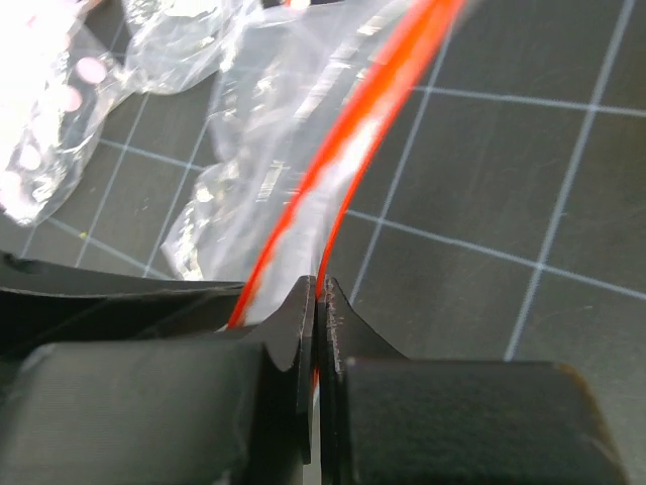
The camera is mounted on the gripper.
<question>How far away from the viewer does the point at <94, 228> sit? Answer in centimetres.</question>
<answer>42.7 centimetres</answer>
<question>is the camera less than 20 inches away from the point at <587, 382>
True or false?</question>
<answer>True</answer>
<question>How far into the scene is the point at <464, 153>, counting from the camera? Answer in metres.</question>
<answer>0.277 metres</answer>
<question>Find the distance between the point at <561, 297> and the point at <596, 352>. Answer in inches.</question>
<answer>1.3 inches</answer>
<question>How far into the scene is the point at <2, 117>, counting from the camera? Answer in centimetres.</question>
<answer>41.9 centimetres</answer>
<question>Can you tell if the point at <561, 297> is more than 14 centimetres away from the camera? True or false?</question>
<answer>True</answer>
